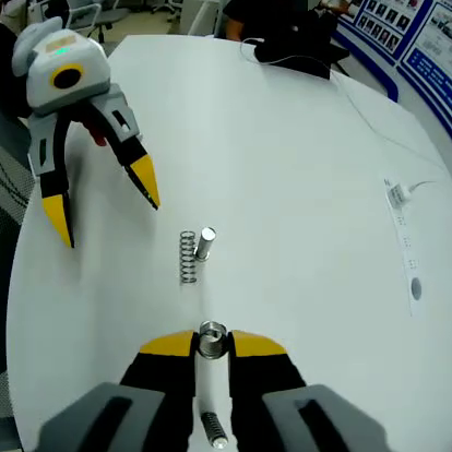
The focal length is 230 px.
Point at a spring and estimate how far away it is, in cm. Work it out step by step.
Pixel: (186, 251)
Edges: (187, 230), (187, 283)
Size in the image = 283 - 230 = 53 px
Actual size ≈ 5.6 cm
Depth = focal length × actual size / size in the image = 230 × 5.6 / 53 = 24.3 cm
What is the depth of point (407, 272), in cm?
27.9
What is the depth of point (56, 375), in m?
0.16
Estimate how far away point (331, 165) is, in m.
0.34
